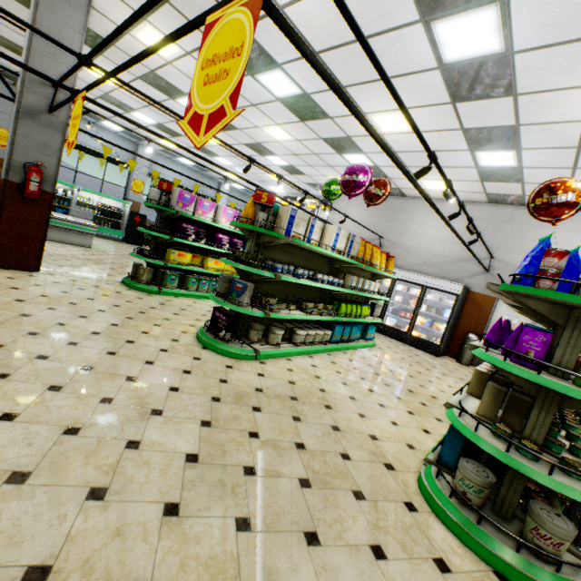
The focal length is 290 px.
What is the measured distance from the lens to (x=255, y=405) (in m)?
3.16

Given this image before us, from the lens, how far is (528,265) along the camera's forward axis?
8.22ft

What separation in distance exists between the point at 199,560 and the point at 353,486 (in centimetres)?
133

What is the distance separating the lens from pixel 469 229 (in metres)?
5.76

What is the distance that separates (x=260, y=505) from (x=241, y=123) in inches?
364

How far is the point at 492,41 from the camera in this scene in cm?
372

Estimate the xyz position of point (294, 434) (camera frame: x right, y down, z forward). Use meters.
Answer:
(0.04, 1.41, 2.84)

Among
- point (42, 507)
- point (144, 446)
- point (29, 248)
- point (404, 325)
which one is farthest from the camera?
point (404, 325)

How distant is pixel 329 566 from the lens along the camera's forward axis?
5.50 feet

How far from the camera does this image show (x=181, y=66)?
6438mm

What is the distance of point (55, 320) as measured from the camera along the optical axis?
382 centimetres

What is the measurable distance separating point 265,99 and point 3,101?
1156cm

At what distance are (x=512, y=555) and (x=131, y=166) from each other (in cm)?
839

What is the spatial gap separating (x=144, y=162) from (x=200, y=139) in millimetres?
16250

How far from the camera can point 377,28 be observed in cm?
403

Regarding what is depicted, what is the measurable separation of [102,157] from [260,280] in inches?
545

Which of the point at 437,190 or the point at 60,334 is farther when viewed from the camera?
the point at 437,190

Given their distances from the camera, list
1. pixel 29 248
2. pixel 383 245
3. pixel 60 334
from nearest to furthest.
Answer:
1. pixel 60 334
2. pixel 29 248
3. pixel 383 245

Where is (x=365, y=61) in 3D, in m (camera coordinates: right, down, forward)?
(1.21, -3.70, 4.70)

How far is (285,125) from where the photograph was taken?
7.85m

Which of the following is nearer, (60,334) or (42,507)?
(42,507)

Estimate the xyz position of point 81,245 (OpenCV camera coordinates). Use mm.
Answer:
(-7214, -1549, 10016)

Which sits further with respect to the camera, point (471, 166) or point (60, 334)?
point (471, 166)
